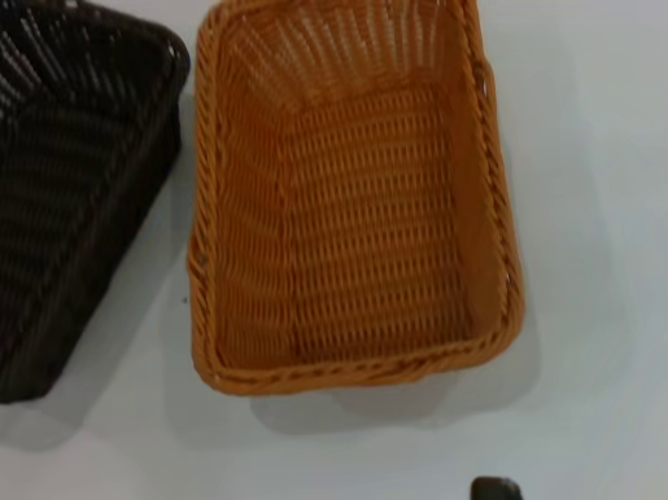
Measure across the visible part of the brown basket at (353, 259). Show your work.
Real span ≈ 20.1 cm
Opposite edges: (197, 200), (505, 182)
Span in the image = √((505 - 197)² + (200 - 182)²) = 309 px
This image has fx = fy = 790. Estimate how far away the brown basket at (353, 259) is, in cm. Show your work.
Distance from the camera = focal length · real span / span in the image = 790 · 20.1 / 309 = 51.4 cm
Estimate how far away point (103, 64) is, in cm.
63.3
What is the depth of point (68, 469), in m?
0.549
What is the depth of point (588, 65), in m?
0.602
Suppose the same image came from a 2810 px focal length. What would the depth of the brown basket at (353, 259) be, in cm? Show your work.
Distance from the camera = focal length · real span / span in the image = 2810 · 20.1 / 309 = 182.8 cm
